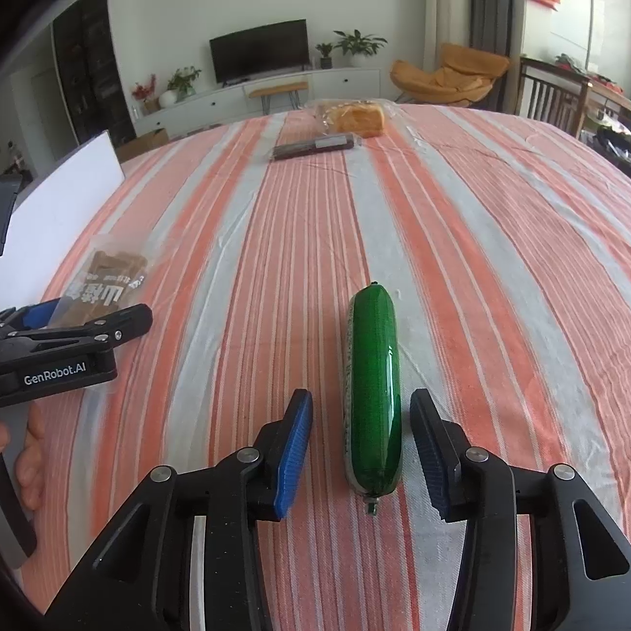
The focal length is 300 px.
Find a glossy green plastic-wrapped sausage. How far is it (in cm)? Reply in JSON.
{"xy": [373, 384], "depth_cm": 11.2}
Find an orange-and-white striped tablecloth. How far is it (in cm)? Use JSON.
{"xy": [532, 272], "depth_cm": 17.5}
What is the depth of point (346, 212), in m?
0.217
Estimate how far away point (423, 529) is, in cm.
9.4
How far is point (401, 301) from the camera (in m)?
0.163
